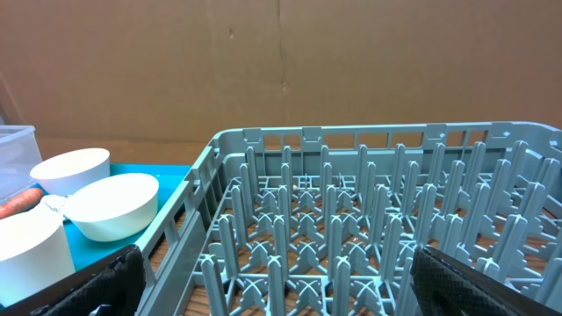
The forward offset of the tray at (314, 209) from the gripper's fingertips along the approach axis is 0.267 m.
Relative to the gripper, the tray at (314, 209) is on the right.
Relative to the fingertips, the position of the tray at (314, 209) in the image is higher.
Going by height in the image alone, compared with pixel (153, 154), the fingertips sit lower.
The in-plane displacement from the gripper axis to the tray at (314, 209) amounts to 0.050 m to the right and 0.165 m down.
